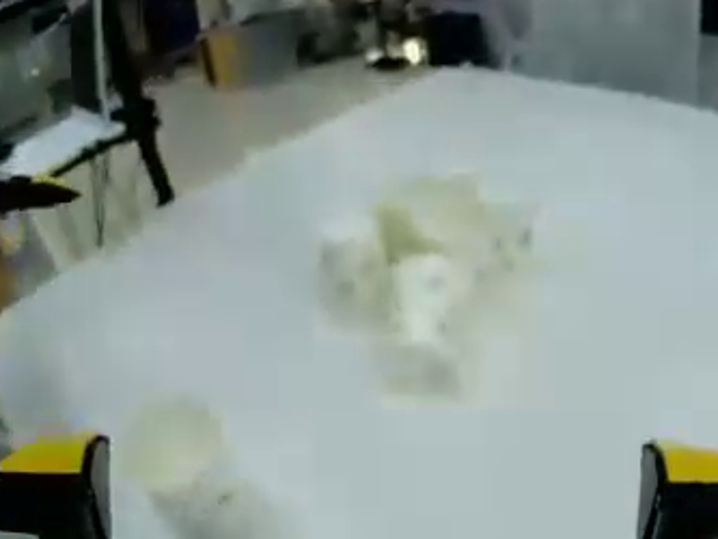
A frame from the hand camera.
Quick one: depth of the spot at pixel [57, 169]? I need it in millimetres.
It's 534 mm away.
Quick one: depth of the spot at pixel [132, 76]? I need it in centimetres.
The spot at pixel [132, 76] sits about 68.9 cm away.
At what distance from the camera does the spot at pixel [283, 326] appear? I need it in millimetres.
About 420 mm from the camera.
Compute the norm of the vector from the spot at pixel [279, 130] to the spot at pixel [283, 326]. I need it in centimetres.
The distance is about 326.8 cm.
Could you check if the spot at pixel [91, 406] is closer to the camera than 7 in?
No
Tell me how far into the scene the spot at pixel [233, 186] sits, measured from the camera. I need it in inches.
About 28.0 in.
